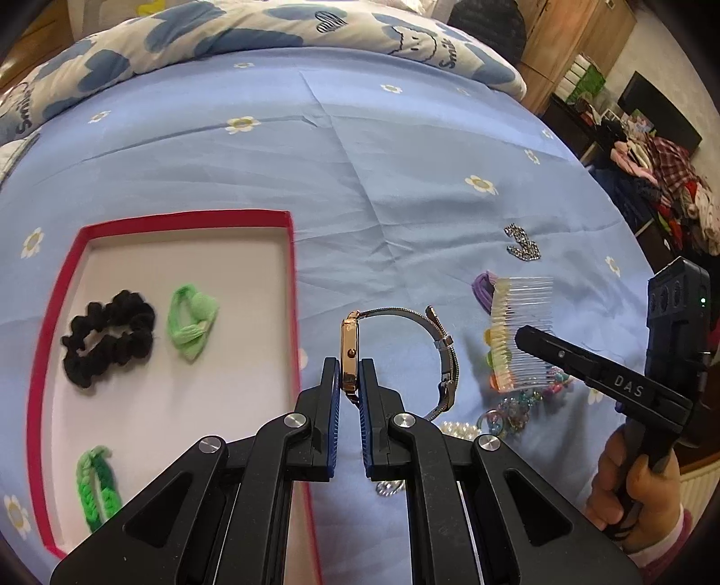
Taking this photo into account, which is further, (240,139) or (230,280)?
(240,139)

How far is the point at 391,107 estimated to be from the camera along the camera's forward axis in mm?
398

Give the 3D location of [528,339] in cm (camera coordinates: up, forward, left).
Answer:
(-3.1, 16.9, -13.1)

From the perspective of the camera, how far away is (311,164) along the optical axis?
0.277m

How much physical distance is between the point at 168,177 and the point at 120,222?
0.086m

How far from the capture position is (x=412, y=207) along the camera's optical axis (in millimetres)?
273

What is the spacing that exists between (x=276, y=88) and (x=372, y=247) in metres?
0.365

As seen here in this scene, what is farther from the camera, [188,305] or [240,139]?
[240,139]

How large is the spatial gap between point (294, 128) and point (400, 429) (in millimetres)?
356

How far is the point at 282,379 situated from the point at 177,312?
0.293 feet

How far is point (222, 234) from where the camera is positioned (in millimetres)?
213

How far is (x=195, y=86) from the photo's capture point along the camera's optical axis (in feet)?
1.140

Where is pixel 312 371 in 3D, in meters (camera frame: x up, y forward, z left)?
(-0.049, 0.178, 0.023)

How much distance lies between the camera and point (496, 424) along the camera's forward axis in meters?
0.177

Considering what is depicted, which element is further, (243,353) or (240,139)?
(240,139)

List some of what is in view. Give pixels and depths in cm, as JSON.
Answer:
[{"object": "watch", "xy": [350, 351], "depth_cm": 11.9}, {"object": "red tray", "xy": [295, 288], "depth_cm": 17.5}]

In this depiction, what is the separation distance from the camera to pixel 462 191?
1.022ft

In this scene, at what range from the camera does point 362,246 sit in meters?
0.237
